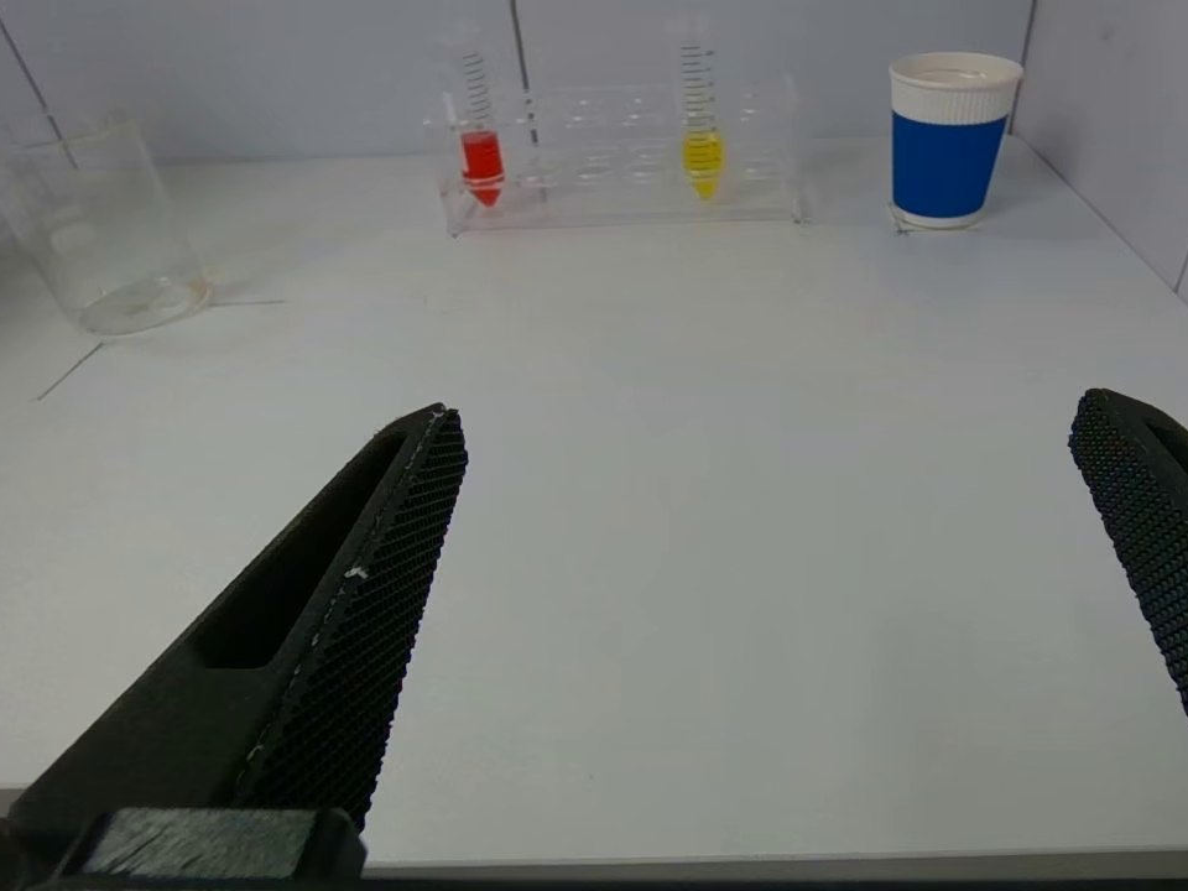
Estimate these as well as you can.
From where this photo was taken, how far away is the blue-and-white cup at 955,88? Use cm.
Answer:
The camera is 45.4 cm from the blue-and-white cup at 955,88.
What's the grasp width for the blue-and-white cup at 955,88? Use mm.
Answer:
64 mm, roughly.
